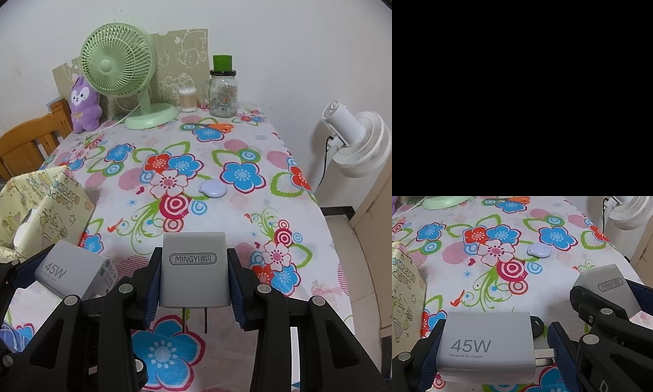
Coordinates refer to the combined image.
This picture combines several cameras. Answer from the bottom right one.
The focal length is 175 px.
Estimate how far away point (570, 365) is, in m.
0.065
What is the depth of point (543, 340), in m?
0.203
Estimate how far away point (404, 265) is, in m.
0.199
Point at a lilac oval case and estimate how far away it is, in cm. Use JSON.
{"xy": [539, 250], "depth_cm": 29.9}
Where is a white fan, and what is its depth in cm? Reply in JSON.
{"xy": [629, 197], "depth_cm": 50.9}
